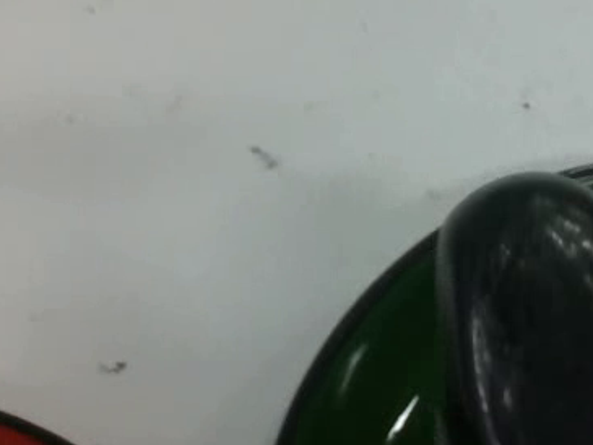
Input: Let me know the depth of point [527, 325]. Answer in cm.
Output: Roughly 15.5 centimeters.
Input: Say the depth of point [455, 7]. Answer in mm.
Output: Roughly 328 millimeters.
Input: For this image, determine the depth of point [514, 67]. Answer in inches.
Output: Roughly 12.5 inches.
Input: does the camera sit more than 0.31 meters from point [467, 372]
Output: No.
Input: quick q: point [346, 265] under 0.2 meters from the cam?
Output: No.
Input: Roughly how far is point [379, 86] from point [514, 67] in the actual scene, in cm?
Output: Roughly 4.4 centimeters.
